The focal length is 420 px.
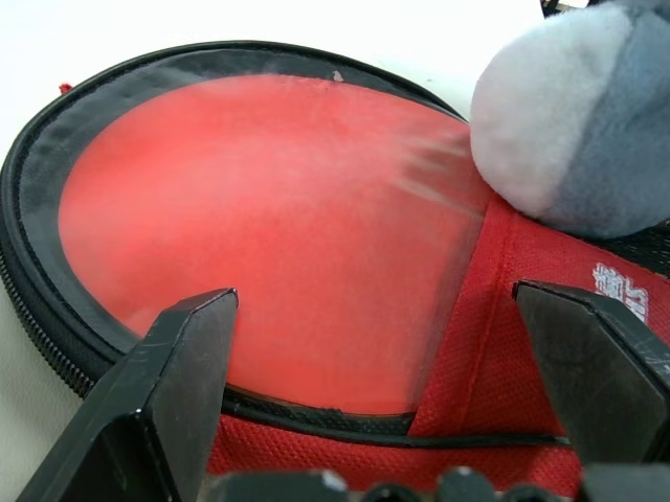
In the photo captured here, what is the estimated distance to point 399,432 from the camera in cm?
9.1

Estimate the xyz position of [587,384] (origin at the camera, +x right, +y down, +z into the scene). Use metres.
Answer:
(0.046, 0.024, 0.074)

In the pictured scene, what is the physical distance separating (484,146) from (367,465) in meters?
0.110

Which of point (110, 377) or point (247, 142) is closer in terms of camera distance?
point (110, 377)

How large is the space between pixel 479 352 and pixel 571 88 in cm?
8.0

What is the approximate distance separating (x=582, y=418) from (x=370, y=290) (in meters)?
0.058

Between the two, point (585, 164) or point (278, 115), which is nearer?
point (585, 164)

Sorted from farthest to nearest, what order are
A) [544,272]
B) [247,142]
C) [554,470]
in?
1. [247,142]
2. [544,272]
3. [554,470]

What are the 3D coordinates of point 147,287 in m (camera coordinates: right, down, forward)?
(-0.049, 0.009, 0.107)

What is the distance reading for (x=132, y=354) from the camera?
6.8 centimetres

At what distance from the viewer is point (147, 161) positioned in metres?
0.139

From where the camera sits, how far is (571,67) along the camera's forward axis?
4.54 inches

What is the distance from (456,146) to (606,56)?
57mm

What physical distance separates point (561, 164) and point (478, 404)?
0.080 meters

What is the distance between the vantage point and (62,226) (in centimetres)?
11.6

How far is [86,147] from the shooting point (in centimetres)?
13.9

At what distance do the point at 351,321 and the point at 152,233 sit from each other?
62 mm

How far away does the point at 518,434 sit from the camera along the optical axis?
0.089 metres

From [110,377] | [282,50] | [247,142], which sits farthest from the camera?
[282,50]

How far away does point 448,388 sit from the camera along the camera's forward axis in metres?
0.094

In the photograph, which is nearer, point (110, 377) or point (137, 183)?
point (110, 377)

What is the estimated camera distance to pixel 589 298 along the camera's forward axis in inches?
3.12

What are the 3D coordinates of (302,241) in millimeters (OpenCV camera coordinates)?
(-10, -4, 124)
